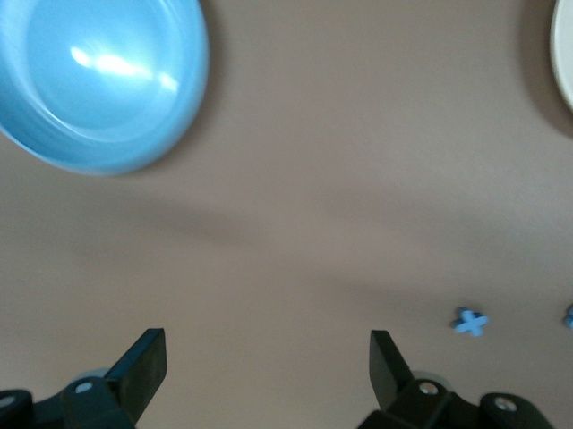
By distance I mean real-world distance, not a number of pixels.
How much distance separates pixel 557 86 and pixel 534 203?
0.098 m

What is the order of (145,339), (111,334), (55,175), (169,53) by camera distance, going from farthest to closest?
(111,334), (55,175), (169,53), (145,339)

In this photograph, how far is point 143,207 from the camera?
31.7cm

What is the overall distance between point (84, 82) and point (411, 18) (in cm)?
27.6

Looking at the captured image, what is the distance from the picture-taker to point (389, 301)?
0.329 m

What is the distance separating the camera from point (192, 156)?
1.004 feet

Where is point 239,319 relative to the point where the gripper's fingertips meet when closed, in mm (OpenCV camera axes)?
(-38, 36, 173)

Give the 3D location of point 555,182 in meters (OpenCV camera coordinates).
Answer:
(0.232, -0.031, 0.300)

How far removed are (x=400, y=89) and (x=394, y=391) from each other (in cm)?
24.7

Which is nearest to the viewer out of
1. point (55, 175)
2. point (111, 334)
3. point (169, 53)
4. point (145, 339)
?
point (145, 339)

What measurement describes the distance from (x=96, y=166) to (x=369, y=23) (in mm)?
254

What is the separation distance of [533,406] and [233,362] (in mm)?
295

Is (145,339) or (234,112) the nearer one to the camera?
(145,339)

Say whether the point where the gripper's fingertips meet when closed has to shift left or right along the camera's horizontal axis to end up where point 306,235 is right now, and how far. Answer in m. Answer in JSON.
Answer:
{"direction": "right", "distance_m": 0.026}

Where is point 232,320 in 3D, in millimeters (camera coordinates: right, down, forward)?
(-56, 100, 338)

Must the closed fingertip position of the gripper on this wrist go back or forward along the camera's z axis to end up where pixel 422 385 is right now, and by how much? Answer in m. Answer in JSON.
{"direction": "back", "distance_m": 0.058}

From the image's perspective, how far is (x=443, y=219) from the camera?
31.0 cm

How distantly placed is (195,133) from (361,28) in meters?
0.163

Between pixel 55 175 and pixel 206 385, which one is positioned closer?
pixel 55 175

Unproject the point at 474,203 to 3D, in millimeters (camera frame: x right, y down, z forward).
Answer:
(164, -13, 306)

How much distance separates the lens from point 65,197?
0.318 m

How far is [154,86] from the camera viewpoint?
28.8 cm

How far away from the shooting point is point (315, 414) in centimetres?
35.8

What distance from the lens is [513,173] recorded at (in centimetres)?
30.0

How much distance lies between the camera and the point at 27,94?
0.292m

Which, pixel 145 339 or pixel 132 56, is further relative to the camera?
pixel 132 56

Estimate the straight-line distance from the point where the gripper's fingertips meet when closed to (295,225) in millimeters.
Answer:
163
